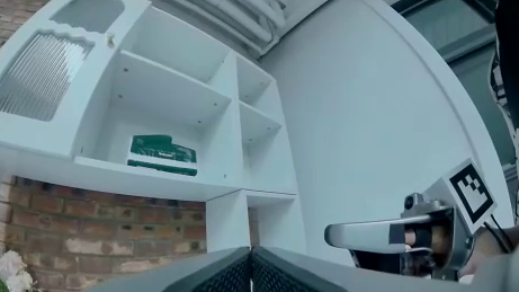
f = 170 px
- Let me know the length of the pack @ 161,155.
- That's around 15.3 cm.
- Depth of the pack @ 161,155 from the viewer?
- Around 36.0 cm.
